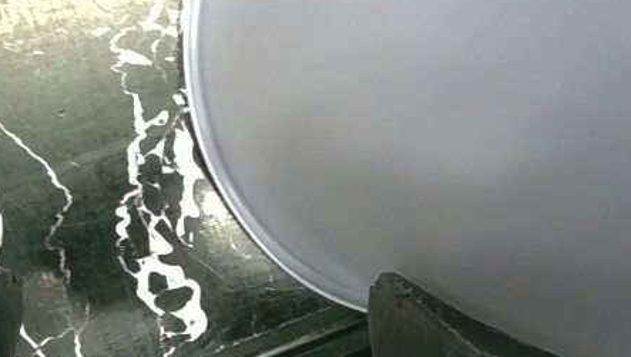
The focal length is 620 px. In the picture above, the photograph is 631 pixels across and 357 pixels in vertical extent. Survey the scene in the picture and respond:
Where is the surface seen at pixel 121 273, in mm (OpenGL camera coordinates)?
(-83, -41, -255)

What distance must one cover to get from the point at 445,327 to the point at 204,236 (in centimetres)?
17.5

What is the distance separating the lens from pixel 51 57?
0.235 m

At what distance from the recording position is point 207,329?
0.272 m

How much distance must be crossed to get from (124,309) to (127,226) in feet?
0.121

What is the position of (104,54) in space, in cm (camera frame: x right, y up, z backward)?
(-8.5, 5.0, -24.2)

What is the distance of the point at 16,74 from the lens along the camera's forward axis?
9.10 inches

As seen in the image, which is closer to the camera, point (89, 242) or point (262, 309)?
point (89, 242)

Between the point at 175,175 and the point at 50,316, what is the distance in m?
0.081

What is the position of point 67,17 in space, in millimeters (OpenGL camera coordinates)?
(-98, 64, -236)

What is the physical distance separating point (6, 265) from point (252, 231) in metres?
0.104

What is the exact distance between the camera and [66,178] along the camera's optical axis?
9.55 inches

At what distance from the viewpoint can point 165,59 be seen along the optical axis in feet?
0.822

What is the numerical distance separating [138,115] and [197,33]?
41 millimetres

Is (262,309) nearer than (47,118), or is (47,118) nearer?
(47,118)

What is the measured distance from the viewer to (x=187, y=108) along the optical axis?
0.840 feet

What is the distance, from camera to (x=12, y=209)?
0.776ft

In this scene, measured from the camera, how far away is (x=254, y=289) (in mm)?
277

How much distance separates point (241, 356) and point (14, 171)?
0.425 feet

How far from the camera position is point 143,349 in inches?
10.34
